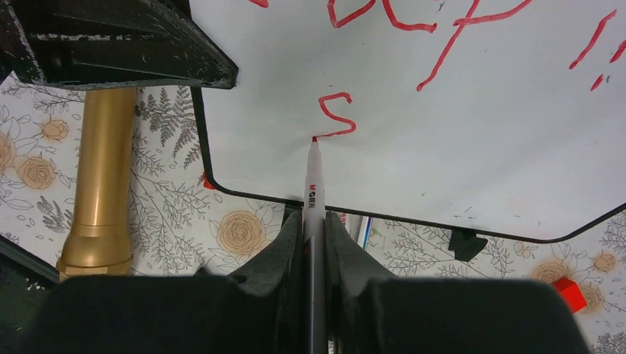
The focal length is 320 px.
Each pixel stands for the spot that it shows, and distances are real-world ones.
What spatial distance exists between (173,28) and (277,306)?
0.128 meters

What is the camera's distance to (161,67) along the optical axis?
0.482 feet

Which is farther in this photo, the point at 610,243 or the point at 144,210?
the point at 610,243

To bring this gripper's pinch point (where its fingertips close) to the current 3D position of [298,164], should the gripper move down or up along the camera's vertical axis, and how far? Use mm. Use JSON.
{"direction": "up", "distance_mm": 29}

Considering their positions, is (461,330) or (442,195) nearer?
(461,330)

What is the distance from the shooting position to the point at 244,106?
0.601ft

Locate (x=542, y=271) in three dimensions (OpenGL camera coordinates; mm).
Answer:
(214, -86, -299)

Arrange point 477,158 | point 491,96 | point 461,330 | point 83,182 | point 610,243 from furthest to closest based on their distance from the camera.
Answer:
point 610,243, point 83,182, point 477,158, point 491,96, point 461,330

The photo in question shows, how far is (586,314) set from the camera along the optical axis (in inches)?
12.01

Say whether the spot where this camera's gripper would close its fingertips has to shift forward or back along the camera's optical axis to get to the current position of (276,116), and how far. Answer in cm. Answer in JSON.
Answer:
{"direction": "forward", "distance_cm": 3.8}

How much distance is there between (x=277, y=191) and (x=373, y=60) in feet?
0.432

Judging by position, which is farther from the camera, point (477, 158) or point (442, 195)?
point (442, 195)

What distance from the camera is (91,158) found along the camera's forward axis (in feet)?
0.764

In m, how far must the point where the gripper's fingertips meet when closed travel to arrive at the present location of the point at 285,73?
0.076

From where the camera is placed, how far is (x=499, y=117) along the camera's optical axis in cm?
17.4

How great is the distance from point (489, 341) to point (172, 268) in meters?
0.292

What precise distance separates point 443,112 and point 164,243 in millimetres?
243

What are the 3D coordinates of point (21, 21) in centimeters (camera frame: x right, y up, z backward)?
(-10.7, 5.8, -11.5)

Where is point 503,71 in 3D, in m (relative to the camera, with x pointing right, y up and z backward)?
(0.090, 0.052, -0.151)

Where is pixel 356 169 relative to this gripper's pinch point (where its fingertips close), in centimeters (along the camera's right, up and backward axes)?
(2.9, 2.6, -7.3)

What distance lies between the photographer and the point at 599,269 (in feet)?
0.991

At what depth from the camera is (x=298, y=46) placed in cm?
15.0

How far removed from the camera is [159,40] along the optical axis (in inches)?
5.44

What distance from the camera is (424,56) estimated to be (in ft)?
0.489

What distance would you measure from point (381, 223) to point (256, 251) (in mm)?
114

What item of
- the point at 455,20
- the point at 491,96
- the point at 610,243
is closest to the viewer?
the point at 455,20

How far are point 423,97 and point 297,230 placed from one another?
0.334 ft
